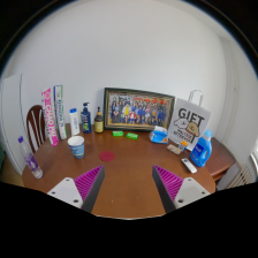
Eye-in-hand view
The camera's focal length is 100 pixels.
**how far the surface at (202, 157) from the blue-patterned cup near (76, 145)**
Close to 738 mm.

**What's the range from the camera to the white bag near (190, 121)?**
Roughly 636 mm from the viewpoint.

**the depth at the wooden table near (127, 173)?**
Maybe 462 mm.

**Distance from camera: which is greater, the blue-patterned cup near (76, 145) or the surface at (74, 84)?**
I'd go with the surface at (74, 84).

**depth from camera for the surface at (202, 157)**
Depth: 504 mm.

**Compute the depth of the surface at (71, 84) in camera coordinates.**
It's roughly 716 mm from the lens.

